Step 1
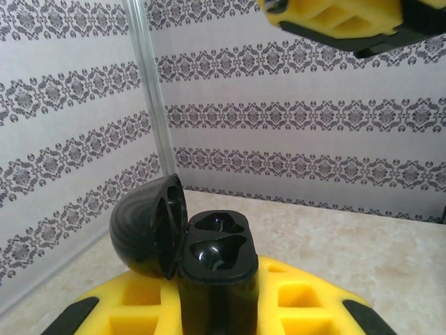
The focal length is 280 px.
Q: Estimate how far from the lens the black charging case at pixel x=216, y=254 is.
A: 78 mm
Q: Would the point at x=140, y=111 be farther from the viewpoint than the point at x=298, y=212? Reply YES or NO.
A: YES
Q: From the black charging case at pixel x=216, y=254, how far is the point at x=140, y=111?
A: 763 mm
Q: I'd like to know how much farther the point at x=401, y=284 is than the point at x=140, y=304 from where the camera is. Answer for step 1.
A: 362 mm
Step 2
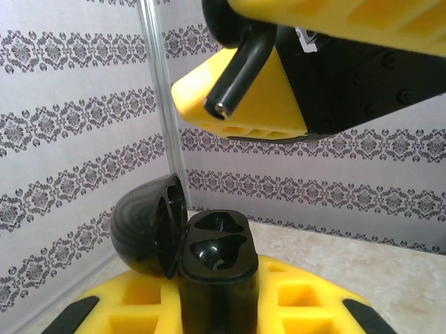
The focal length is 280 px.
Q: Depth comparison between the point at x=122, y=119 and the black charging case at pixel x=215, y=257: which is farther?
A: the point at x=122, y=119
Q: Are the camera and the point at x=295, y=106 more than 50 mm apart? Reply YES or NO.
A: YES
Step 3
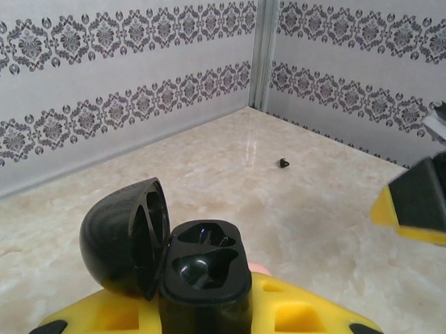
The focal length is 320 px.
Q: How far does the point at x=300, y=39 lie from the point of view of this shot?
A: 727 mm
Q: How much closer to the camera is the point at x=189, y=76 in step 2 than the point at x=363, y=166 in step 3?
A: 482 mm
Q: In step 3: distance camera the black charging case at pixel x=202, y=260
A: 77 mm
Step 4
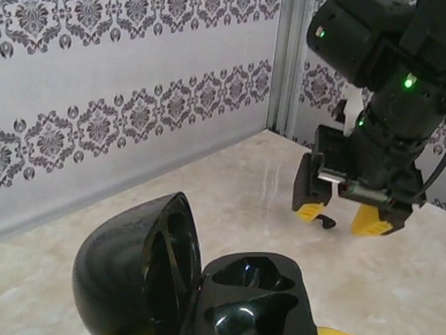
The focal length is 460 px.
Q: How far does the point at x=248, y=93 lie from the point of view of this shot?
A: 725 mm
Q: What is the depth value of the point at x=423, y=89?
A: 313 mm
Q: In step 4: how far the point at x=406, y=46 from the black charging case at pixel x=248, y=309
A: 273 mm
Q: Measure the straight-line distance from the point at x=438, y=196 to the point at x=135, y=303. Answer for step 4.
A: 664 mm
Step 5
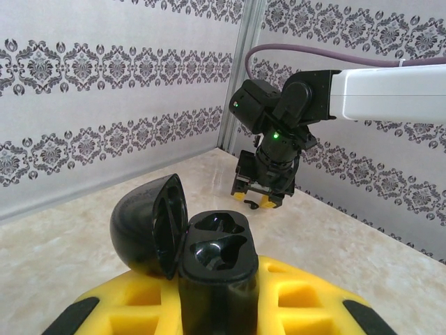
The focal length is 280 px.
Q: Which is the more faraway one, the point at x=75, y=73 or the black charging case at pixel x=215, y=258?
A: the point at x=75, y=73
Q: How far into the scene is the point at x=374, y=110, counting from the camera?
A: 290 mm
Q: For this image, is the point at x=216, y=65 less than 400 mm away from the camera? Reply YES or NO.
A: NO
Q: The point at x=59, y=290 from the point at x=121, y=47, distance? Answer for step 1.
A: 575 mm
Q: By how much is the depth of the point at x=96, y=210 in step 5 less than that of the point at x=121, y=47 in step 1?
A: 257 mm
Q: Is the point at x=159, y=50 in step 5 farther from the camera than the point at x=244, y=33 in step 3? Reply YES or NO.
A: NO
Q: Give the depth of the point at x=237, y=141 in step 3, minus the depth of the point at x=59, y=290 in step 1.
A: 138 mm
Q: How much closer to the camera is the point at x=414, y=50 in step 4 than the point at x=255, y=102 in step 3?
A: 560 mm
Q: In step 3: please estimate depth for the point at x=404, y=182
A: 264 mm
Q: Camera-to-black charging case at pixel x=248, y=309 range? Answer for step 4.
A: 77 mm
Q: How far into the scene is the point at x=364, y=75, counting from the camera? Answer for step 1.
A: 554 mm
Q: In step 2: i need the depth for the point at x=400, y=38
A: 57 mm
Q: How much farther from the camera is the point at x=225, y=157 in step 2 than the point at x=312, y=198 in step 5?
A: 191 mm
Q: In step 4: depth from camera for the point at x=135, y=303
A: 61 mm
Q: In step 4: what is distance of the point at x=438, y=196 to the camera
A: 639 mm
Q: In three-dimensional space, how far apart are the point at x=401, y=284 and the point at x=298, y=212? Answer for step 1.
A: 251 mm
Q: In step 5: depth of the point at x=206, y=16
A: 558 mm
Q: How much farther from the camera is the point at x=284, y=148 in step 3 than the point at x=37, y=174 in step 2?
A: 108 mm
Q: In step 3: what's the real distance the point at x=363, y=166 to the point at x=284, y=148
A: 146 mm
